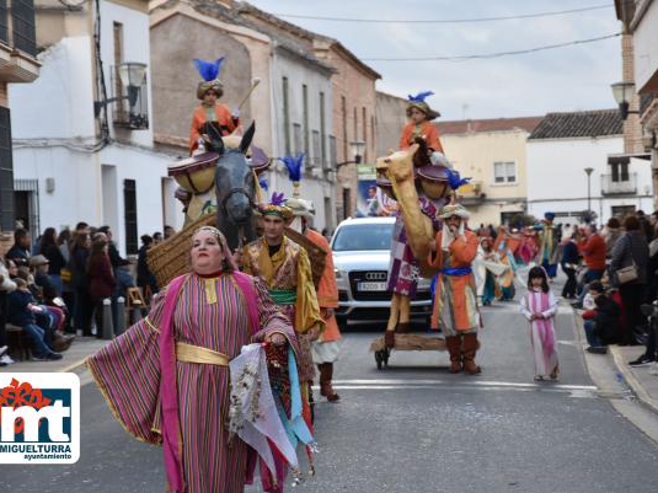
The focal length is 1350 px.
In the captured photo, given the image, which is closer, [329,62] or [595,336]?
[595,336]

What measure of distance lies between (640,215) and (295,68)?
3013 cm

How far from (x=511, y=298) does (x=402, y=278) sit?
1547 centimetres

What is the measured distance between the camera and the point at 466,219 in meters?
15.5

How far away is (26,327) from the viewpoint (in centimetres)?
1759

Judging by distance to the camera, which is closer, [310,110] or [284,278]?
[284,278]

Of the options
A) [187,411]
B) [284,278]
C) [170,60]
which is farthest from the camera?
[170,60]

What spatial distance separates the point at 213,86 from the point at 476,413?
4327mm

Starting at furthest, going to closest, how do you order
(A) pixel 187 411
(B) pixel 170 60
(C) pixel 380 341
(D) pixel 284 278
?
(B) pixel 170 60, (C) pixel 380 341, (D) pixel 284 278, (A) pixel 187 411

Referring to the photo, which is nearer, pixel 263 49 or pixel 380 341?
pixel 380 341

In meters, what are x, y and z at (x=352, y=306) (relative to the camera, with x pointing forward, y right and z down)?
(21.41, 0.37, 0.96)

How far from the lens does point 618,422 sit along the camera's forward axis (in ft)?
39.1

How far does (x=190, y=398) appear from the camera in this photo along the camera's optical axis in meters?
7.13

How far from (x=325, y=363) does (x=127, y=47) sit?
20.0m

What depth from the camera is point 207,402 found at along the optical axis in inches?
281

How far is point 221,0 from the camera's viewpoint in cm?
5026

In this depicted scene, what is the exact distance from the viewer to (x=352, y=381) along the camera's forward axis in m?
14.9

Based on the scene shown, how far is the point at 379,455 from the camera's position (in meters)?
10.1

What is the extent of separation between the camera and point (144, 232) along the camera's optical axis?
107 feet

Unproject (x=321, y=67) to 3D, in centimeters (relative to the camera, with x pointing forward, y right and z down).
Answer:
(5225, -29, -696)

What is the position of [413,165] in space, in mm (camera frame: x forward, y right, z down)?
(15154, 954, -912)

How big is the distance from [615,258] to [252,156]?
6799 mm

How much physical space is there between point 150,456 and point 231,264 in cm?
355
